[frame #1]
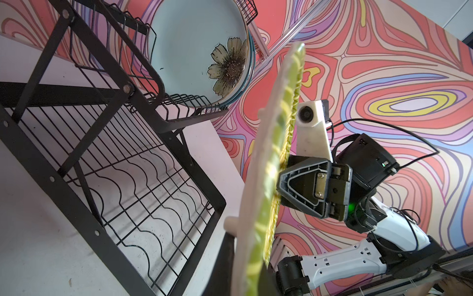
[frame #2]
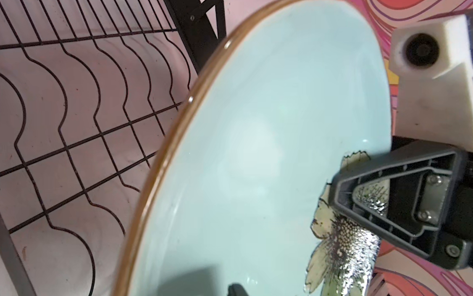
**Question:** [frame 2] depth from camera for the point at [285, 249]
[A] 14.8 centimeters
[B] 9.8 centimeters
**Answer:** [A] 14.8 centimeters

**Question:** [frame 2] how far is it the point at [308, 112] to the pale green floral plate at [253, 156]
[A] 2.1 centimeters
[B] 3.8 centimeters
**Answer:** [B] 3.8 centimeters

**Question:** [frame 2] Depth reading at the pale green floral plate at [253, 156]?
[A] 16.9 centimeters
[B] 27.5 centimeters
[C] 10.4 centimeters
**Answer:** [C] 10.4 centimeters

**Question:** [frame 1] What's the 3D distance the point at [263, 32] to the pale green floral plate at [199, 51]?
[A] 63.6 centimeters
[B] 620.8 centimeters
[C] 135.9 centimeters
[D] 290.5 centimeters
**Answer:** [A] 63.6 centimeters

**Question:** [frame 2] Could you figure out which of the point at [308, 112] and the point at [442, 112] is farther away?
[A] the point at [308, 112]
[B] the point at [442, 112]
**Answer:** [B] the point at [442, 112]

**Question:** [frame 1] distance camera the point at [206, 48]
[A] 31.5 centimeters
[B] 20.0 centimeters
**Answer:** [A] 31.5 centimeters

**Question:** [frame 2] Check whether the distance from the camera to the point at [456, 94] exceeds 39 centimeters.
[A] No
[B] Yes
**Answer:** [A] No

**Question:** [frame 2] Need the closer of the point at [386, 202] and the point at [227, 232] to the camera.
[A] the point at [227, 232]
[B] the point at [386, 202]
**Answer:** [A] the point at [227, 232]

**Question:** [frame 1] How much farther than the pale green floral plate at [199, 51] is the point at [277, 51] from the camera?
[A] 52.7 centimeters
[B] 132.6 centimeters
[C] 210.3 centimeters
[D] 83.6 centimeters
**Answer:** [A] 52.7 centimeters

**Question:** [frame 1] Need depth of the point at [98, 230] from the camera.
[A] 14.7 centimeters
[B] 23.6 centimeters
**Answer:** [B] 23.6 centimeters

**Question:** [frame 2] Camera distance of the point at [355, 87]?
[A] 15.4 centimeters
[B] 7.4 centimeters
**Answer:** [A] 15.4 centimeters

